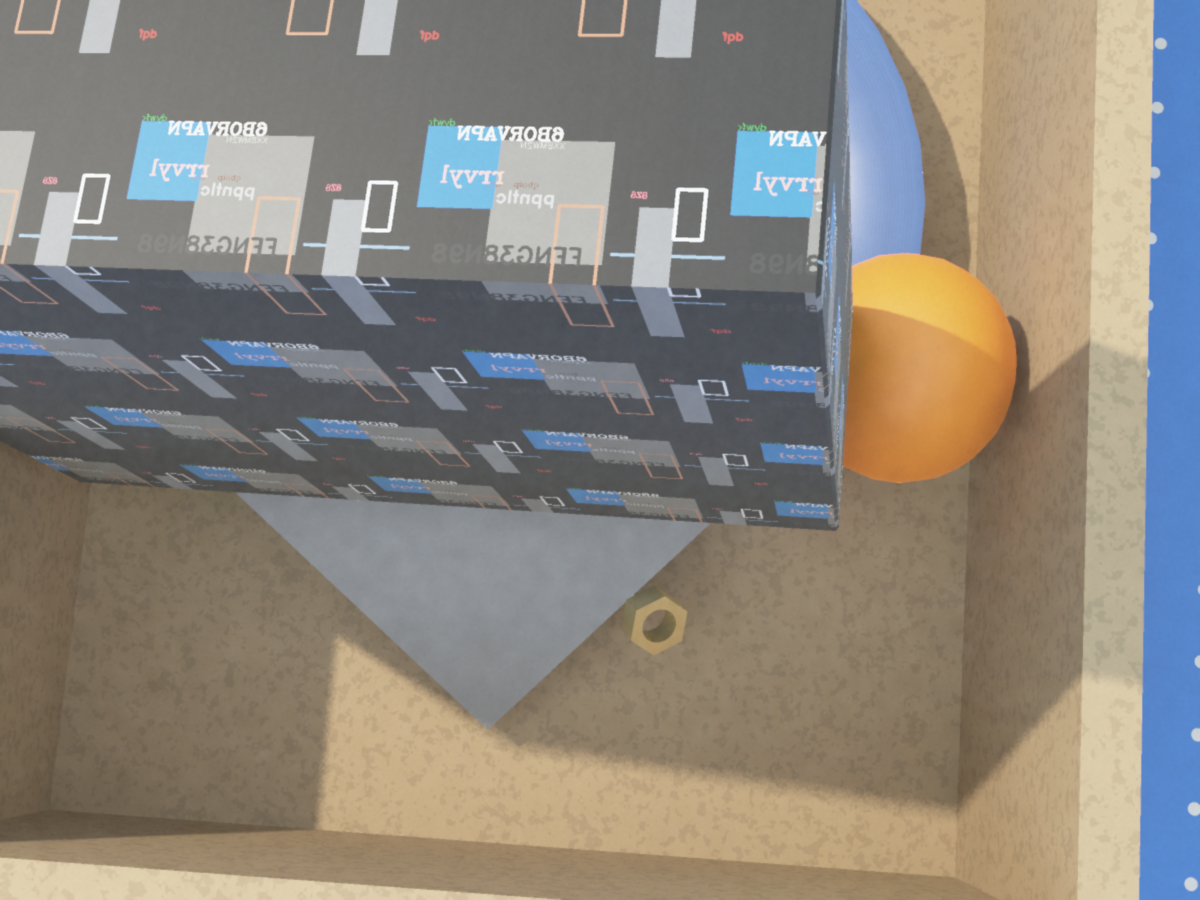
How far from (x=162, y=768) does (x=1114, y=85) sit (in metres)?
0.330

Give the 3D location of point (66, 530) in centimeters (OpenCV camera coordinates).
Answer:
(-15.9, 2.4, 45.7)

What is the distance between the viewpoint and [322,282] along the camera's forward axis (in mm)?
251

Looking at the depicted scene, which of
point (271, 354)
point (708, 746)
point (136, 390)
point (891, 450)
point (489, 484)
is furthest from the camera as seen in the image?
point (708, 746)

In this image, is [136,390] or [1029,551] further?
[1029,551]

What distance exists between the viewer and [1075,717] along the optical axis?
354 millimetres

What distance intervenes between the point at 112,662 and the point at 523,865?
0.150 metres

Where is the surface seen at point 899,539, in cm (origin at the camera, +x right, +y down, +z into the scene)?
(9.3, 2.8, 47.4)

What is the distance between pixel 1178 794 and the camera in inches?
18.29

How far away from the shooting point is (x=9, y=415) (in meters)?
0.362

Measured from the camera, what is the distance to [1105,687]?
35.1cm

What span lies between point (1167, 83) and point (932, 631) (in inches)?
7.76

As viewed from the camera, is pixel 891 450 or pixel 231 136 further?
pixel 891 450

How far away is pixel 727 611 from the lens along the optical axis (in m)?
0.470

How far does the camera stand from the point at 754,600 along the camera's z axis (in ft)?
1.544

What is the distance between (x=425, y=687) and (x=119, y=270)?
9.28 inches

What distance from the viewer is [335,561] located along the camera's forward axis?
0.441 meters
